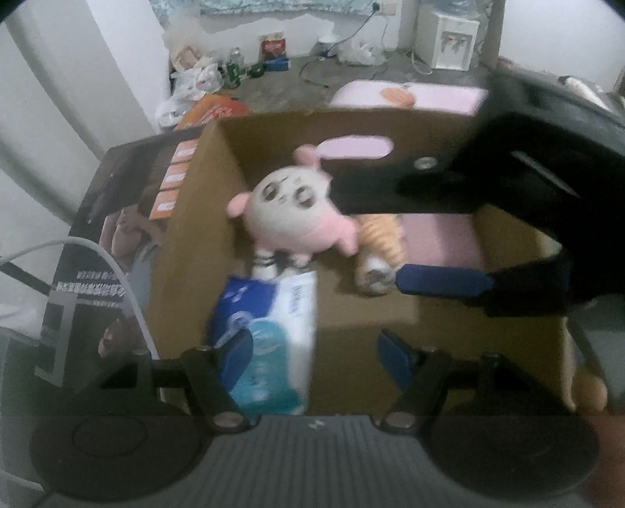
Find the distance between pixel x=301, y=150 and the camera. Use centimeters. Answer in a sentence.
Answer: From the lens, pixel x=301, y=150 is about 29.3 cm away.
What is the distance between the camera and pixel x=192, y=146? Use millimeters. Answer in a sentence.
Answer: Along the camera's viewing axis, pixel x=192, y=146 is 496 mm out.
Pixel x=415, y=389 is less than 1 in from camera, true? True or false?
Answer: false
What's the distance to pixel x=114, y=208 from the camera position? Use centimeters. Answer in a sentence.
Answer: Pixel x=114, y=208 has a depth from the camera of 45.4 cm.
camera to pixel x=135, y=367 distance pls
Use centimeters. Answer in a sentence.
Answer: Pixel x=135, y=367 sits 8.2 cm from the camera.
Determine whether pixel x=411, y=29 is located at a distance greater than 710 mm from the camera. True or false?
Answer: true
